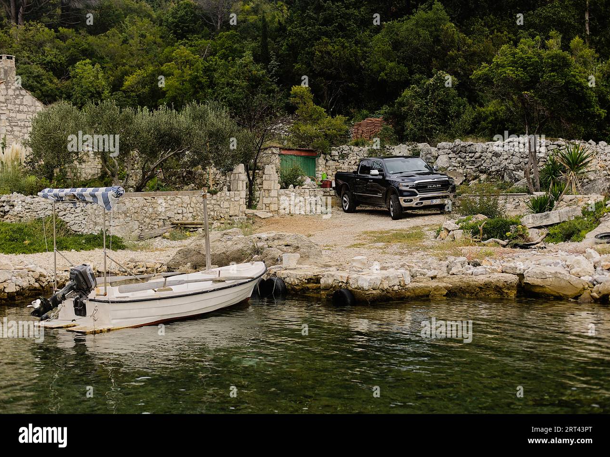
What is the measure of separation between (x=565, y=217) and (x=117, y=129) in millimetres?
16393

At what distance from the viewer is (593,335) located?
11176 mm

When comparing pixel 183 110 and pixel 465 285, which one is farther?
pixel 183 110

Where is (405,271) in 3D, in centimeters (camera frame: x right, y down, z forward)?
(250, 107, 1545)

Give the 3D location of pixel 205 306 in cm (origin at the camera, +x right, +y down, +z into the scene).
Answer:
(-230, 180, 1437)

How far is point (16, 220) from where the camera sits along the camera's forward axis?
70.9 ft

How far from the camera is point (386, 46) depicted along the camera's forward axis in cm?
3940

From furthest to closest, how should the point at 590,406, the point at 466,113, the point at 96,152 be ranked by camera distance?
the point at 466,113
the point at 96,152
the point at 590,406

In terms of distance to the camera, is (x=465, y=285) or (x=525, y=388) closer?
(x=525, y=388)

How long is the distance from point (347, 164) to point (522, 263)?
56.9 feet

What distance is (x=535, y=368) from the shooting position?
965 cm

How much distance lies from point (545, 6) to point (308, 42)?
620 inches

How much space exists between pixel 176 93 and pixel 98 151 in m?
13.7

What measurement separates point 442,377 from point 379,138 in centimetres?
2483

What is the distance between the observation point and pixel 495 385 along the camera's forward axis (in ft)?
29.6

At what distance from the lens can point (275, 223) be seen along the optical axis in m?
25.1

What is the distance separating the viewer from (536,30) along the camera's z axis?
39.1m

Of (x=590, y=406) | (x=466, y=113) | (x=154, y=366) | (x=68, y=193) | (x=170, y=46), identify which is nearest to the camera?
(x=590, y=406)

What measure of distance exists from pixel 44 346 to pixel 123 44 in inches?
1506

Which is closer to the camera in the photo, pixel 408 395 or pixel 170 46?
pixel 408 395

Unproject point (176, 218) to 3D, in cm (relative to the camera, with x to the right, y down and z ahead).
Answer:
(-503, -39, 2430)

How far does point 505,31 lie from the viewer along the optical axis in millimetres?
39366
